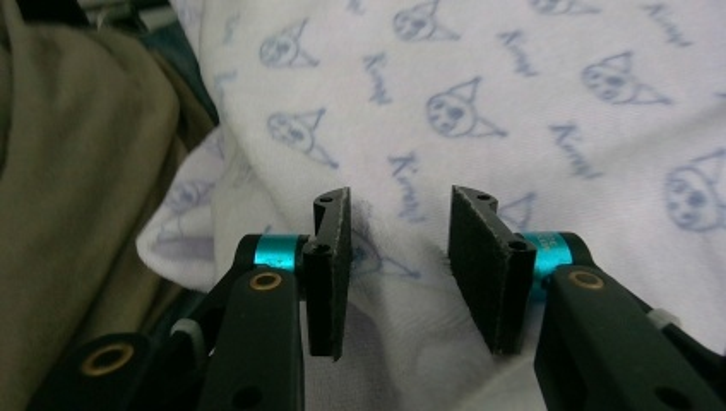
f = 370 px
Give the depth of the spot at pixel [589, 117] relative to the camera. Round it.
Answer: 13 cm
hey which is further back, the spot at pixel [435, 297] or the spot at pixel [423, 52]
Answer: the spot at pixel [423, 52]
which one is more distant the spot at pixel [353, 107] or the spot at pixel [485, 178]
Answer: the spot at pixel [353, 107]
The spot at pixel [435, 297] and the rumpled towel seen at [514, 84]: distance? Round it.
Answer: 9 cm
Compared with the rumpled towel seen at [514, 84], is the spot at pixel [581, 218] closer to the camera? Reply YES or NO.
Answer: YES
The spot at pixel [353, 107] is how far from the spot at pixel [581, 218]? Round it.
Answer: 9 cm
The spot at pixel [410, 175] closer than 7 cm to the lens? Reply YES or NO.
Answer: NO
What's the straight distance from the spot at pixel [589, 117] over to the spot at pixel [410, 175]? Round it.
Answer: 7 cm
